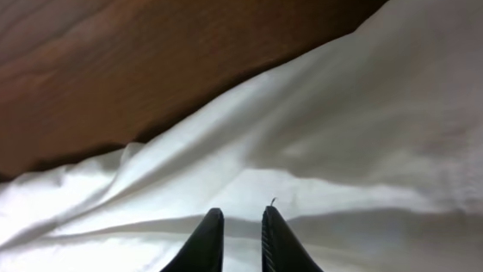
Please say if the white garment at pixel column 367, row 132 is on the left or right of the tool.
right
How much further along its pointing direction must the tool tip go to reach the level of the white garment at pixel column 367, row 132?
roughly 3.5 centimetres
